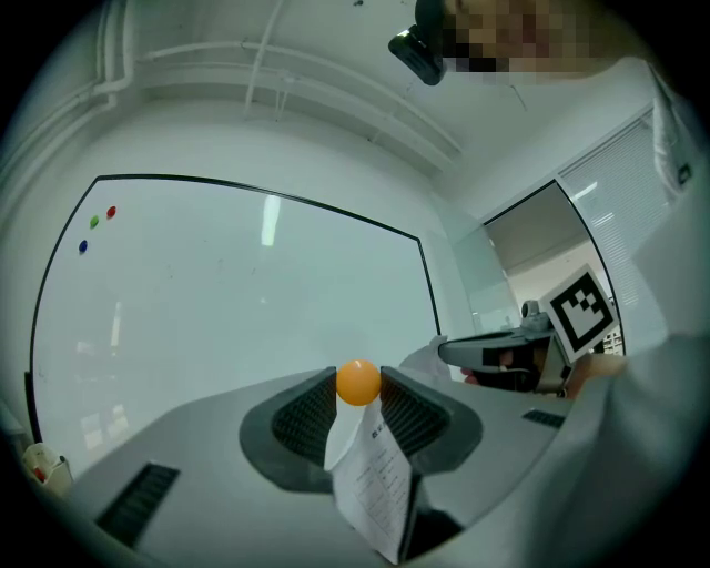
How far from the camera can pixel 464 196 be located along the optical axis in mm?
1597

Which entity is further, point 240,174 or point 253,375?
point 240,174

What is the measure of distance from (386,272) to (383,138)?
1996mm

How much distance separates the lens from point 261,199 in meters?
0.36

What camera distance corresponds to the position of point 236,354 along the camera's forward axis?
0.792 ft

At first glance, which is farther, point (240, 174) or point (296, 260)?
point (240, 174)

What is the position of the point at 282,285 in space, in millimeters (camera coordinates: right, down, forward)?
(-153, 5, 326)

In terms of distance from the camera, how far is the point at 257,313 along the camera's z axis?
11.19 inches

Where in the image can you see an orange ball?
[358, 382]

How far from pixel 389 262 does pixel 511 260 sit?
1683mm

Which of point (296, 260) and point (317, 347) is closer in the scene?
point (317, 347)

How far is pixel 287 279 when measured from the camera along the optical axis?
0.34m

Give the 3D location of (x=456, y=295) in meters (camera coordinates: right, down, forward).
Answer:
(0.676, 0.084, 1.037)

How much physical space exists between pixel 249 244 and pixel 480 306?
114.2 centimetres

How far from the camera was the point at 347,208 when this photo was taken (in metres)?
0.95

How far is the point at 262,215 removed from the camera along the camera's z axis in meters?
0.35

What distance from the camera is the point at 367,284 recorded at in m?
0.44

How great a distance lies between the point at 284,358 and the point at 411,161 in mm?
2495
